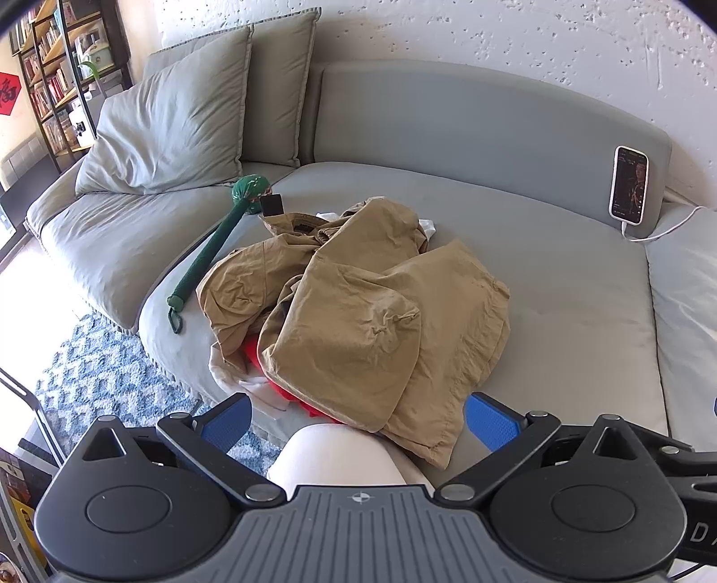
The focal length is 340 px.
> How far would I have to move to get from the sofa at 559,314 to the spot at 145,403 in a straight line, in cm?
99cm
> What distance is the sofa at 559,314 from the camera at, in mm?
421mm
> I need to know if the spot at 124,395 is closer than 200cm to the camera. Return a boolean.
True
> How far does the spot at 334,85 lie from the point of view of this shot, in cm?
73cm
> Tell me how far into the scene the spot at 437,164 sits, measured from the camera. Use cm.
71cm
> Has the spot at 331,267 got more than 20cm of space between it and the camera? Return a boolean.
True
